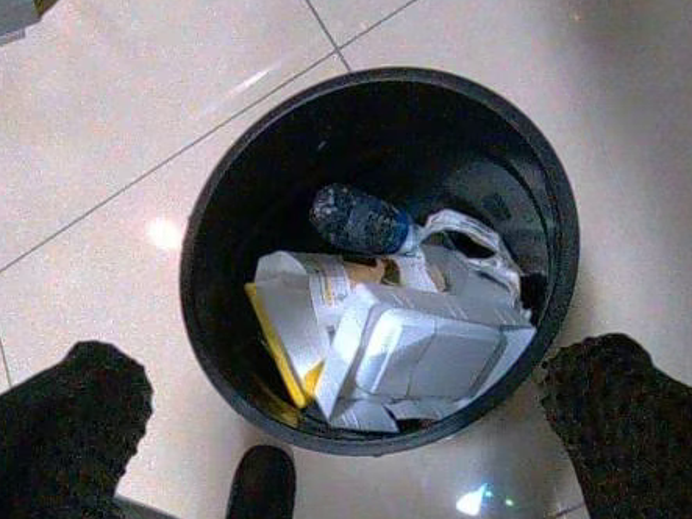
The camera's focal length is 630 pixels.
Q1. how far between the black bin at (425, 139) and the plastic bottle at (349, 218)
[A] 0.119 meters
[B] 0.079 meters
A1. B

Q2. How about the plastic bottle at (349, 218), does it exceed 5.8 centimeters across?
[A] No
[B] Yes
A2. A

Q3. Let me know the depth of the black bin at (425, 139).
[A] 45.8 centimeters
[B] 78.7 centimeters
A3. A

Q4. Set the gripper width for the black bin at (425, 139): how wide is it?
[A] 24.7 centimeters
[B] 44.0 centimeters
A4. A

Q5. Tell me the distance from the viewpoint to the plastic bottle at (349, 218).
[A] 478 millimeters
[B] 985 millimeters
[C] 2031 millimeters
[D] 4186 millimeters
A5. A

